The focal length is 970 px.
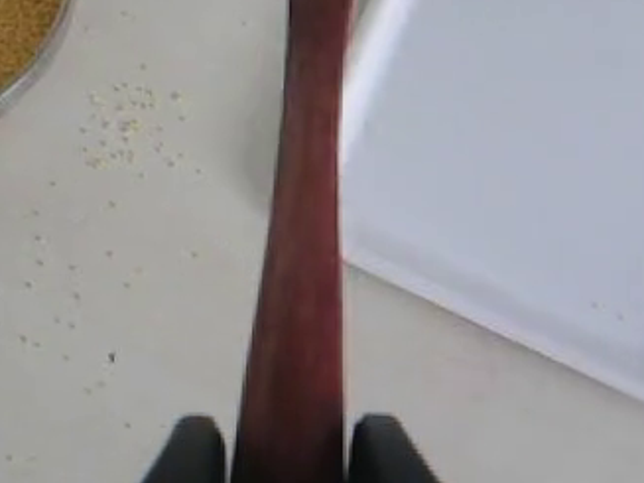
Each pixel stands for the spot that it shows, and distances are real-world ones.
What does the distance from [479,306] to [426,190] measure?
51 millimetres

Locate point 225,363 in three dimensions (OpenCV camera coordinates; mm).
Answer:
(-36, 45, 360)

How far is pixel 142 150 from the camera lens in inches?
14.50

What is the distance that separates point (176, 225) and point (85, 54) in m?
0.075

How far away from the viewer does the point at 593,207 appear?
405 mm

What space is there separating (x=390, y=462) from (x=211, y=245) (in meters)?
0.270

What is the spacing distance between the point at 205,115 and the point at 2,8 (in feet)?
0.287

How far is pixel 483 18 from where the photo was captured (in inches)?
16.16

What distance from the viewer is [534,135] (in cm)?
40.5

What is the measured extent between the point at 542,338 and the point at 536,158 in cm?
7.5

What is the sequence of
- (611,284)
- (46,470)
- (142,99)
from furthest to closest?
(611,284) > (142,99) > (46,470)

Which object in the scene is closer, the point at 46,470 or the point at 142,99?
the point at 46,470

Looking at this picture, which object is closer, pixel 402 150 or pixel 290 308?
pixel 290 308

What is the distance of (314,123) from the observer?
0.381ft

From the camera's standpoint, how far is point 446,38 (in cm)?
40.5

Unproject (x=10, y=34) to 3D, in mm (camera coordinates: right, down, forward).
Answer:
(-103, -69, 320)

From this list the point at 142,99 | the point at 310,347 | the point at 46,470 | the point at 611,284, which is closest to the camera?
the point at 310,347

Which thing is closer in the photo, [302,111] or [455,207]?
[302,111]

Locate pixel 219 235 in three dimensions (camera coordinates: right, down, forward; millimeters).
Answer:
(-39, -2, 369)

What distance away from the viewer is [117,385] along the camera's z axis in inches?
13.76

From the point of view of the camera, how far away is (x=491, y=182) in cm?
39.7

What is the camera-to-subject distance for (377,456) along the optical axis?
0.341 feet

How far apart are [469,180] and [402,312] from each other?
0.062 m
